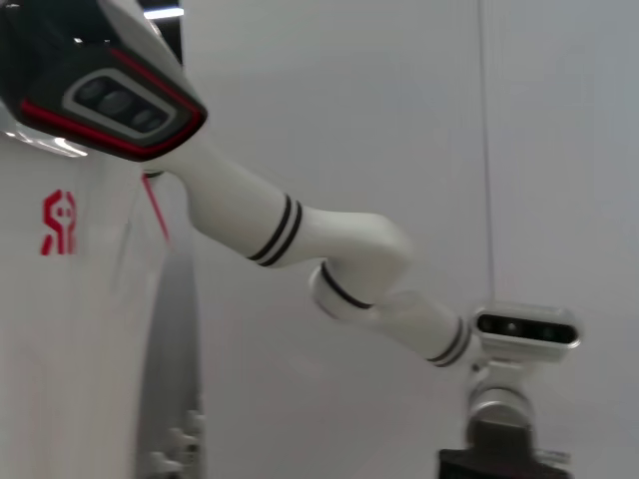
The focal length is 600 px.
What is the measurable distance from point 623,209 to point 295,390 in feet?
1.622

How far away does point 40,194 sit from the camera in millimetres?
244

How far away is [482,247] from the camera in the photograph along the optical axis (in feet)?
2.643

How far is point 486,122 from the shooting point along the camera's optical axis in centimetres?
80.1

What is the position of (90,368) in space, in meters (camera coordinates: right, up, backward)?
(-0.118, -0.064, -0.305)

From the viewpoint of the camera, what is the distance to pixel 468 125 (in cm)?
80.3

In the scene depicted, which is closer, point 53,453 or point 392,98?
point 53,453

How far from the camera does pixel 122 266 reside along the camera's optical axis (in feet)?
1.121

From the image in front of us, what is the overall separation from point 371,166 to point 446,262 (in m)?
0.165

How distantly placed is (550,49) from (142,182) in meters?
0.618

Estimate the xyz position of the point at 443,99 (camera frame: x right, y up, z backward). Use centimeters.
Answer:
(15.7, 18.9, -80.6)

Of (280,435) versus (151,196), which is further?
(280,435)

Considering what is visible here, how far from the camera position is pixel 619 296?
2.587ft

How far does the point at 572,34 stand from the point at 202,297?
602 mm

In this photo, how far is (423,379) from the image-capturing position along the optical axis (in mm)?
816

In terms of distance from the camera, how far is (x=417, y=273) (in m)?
0.815

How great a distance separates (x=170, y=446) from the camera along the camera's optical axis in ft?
10.169

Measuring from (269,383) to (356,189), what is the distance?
29.4cm

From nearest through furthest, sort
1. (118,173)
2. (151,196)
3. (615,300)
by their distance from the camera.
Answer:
(118,173) → (151,196) → (615,300)

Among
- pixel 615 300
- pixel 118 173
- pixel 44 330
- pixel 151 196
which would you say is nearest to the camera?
pixel 44 330

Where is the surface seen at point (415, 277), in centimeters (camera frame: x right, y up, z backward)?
(12.1, -5.0, -81.5)

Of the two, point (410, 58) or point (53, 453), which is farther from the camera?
point (410, 58)
